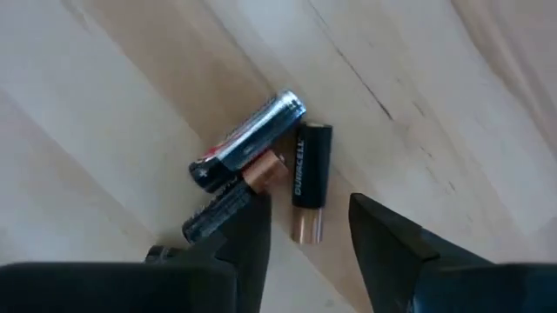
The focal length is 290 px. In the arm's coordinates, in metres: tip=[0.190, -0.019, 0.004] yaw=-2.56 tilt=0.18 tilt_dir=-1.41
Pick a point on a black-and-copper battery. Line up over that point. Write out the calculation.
Black-and-copper battery: at (314, 133)
Where the gripper would land: (308, 206)
Gap right in the image ≈ 0.001 m
Gap up in the image ≈ 0.028 m
Image right, in the arm's axes = (cos(yaw), sin(yaw)) = (cos(-2.56), sin(-2.56)) = (-0.836, -0.549)
Image up, in the arm's axes = (-sin(yaw), cos(yaw)) = (0.549, -0.836)
Move = gap right × image right + gap up × image up = 0.001 × (-0.836, -0.549) + 0.028 × (0.549, -0.836) = (0.015, -0.024) m
Target = tip + move = (0.190, -0.019) + (0.015, -0.024) = (0.205, -0.043) m
Distance to move = √(0.015² + (-0.024)²) = 0.028 m
Lined up to begin with (within 0.02 m)? 0.028 ≥ 0.02, so no
